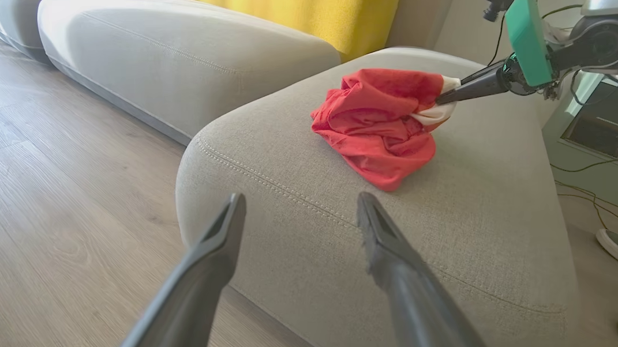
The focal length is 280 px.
Report the depth value at the surface at (220, 132). [cm] Answer in a sentence. -> It's roughly 41.0 centimeters from the lens.
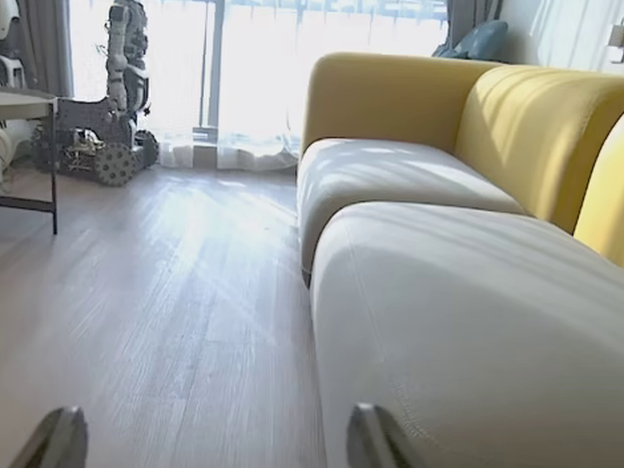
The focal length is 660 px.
Report the depth value at the surface at (143, 359). [cm] Answer in a sentence. -> It's roughly 143.8 centimeters from the lens.
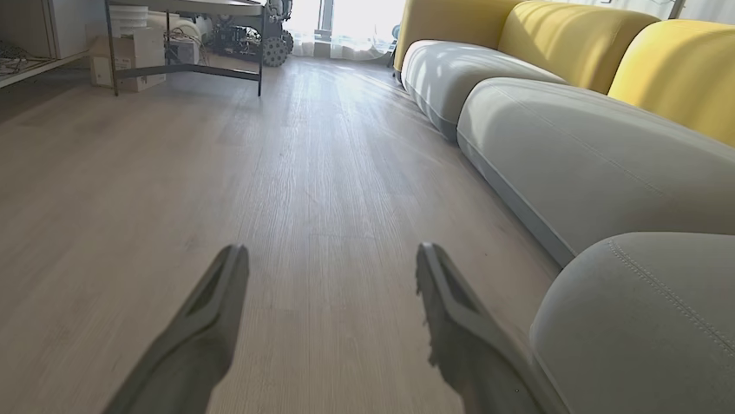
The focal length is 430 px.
Report the depth value at the surface at (668, 345). [cm] Answer in a sentence. -> It's roughly 48.4 centimeters from the lens.
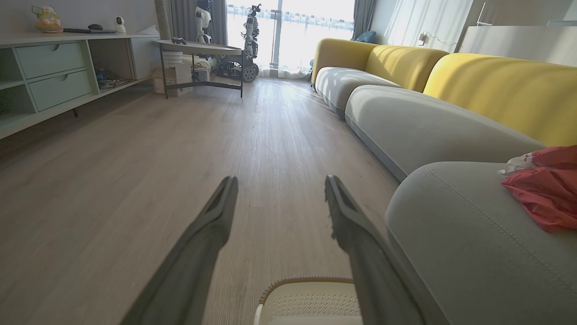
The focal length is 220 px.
Report the depth value at the surface at (485, 48). [cm] Answer in a sentence. -> It's roughly 151.2 centimeters from the lens.
